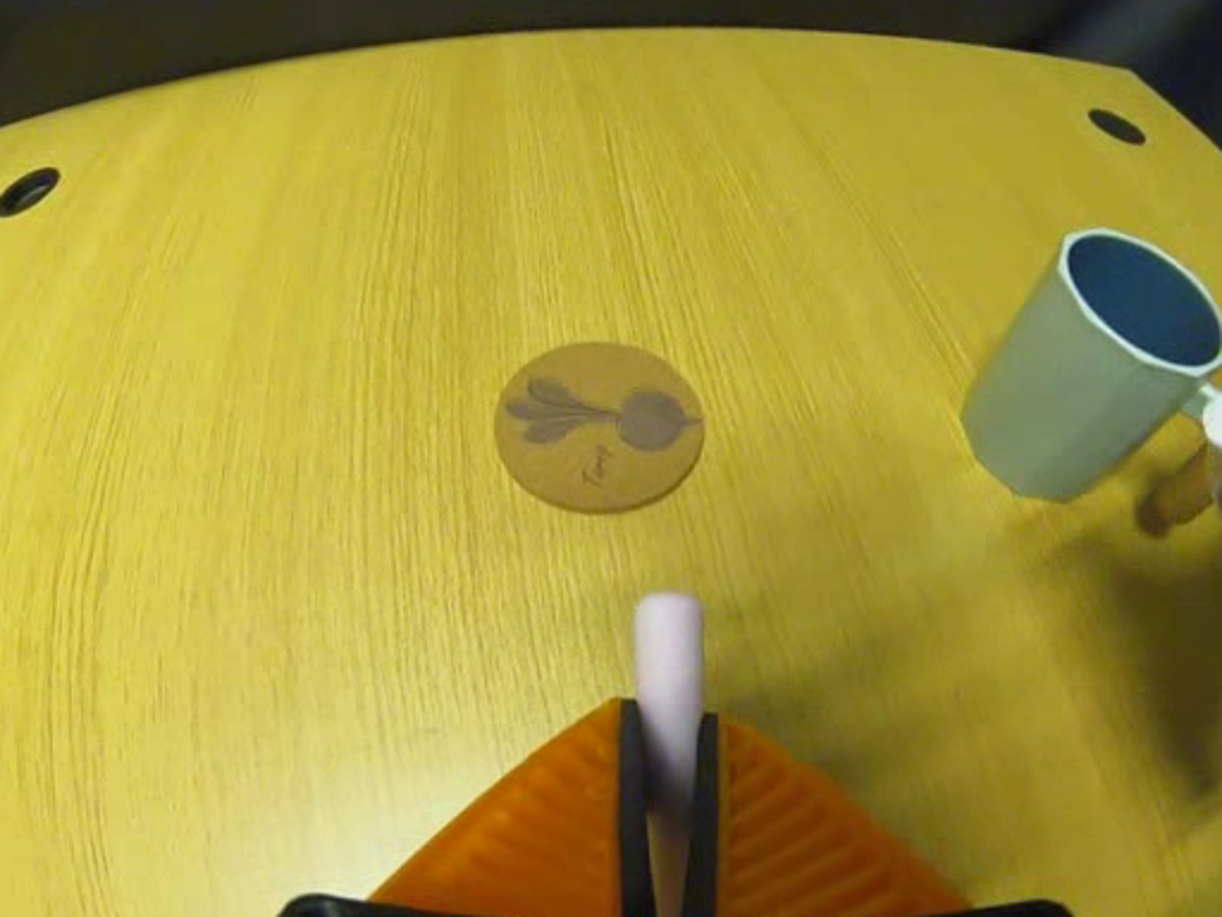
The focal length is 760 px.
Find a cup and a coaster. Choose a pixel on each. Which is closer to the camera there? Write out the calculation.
Cup: at (1111, 354), depth ~ 19.0 cm
Coaster: at (600, 407), depth ~ 25.0 cm
Comparison: 19.0 < 25.0
Closer to the camera: cup
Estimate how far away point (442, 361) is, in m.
0.255
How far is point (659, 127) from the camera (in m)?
0.356
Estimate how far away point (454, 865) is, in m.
0.084
